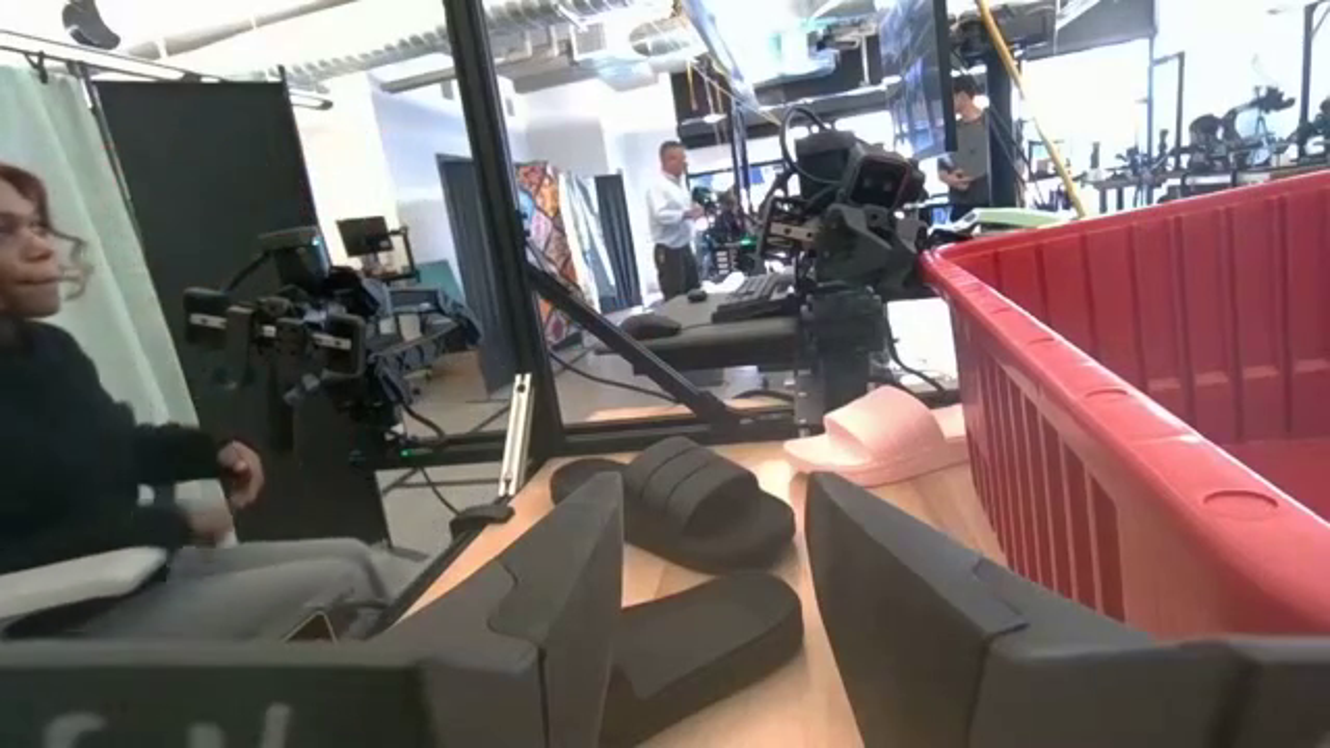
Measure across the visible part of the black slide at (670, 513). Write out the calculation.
Actual size ≈ 9.2 cm
Edges: (652, 551), (703, 448)
Apparent size = sqrt((703 - 652)^2 + (551 - 448)^2) = 115 px
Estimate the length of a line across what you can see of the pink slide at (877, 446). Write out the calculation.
Actual size ≈ 8.8 cm
Edges: (864, 395), (886, 482)
Apparent size = sqrt((886 - 864)^2 + (482 - 395)^2) = 90 px
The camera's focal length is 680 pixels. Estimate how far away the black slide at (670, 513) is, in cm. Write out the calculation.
Distance = focal length * actual size / apparent size = 680 * 9.2 / 115 = 54.4 cm
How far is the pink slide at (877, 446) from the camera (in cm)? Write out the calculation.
Distance = focal length * actual size / apparent size = 680 * 8.8 / 90 = 66.5 cm
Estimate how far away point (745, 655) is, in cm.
38.5
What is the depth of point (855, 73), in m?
5.17
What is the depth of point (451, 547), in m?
0.62
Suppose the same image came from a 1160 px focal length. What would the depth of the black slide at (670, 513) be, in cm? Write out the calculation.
Distance = focal length * actual size / apparent size = 1160 * 9.2 / 115 = 92.8 cm
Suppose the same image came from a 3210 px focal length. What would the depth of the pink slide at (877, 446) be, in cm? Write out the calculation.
Distance = focal length * actual size / apparent size = 3210 * 8.8 / 90 = 313.9 cm
